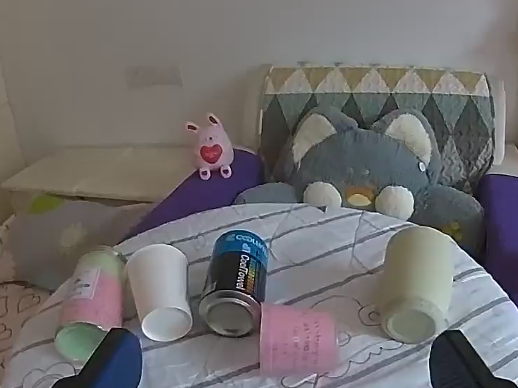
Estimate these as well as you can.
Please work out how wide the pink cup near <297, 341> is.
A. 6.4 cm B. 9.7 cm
A
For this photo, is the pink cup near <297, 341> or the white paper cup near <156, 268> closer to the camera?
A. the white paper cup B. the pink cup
B
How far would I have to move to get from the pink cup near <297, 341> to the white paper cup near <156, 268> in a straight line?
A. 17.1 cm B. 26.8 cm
A
